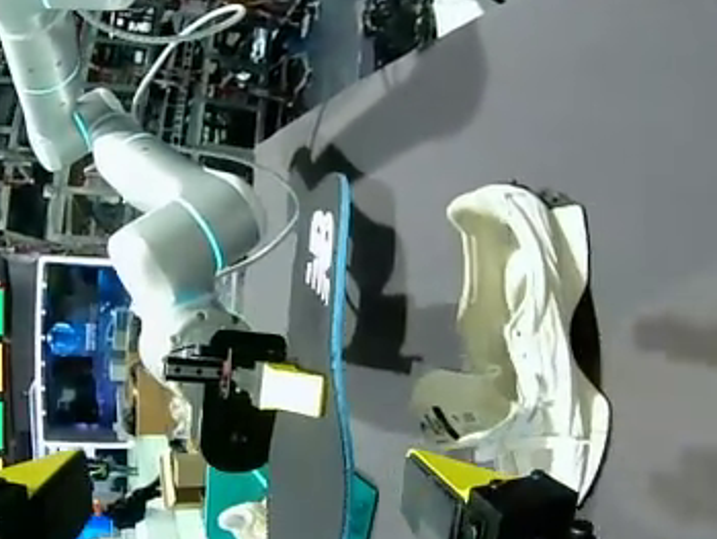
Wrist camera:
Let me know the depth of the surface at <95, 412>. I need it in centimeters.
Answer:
Roughly 547.6 cm.
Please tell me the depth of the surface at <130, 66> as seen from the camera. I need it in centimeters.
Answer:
The depth is 213.3 cm.
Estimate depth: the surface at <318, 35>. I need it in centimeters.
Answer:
The depth is 249.0 cm.
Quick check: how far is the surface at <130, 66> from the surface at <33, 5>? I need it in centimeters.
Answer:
It comes to 232.0 cm.
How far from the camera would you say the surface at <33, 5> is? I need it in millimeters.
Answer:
Its depth is about 279 mm.
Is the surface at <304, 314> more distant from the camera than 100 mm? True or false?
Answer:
True.
